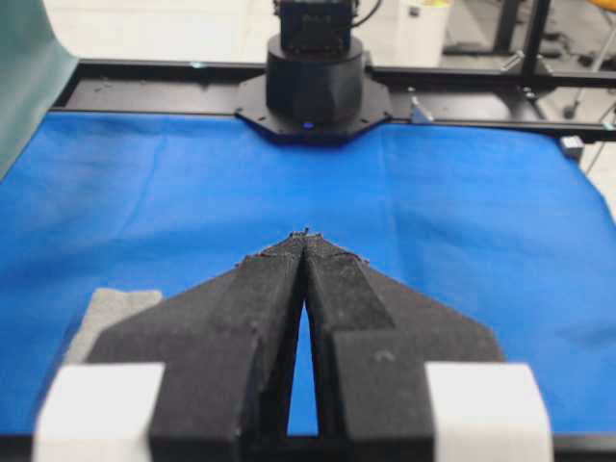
What's the z-distance of pixel (537, 66) from the camera?
A: 90.6 cm
B: 353.2 cm
C: 697.1 cm
D: 178.9 cm
A
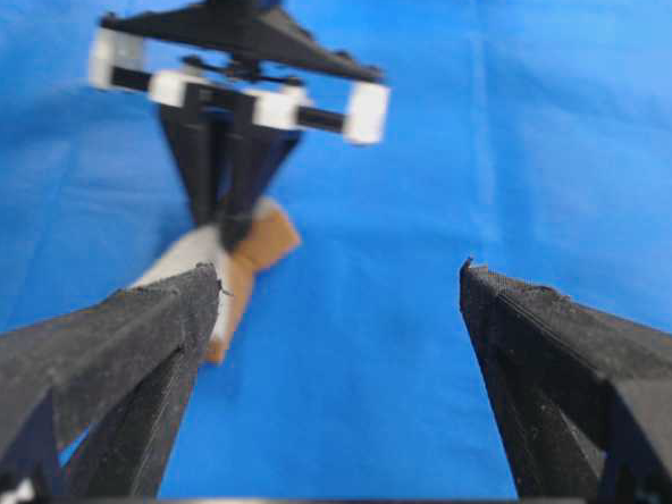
What's the z-distance of the sponge at (246, 260) from the camera?
A: 36.4 cm
B: 20.3 cm
A
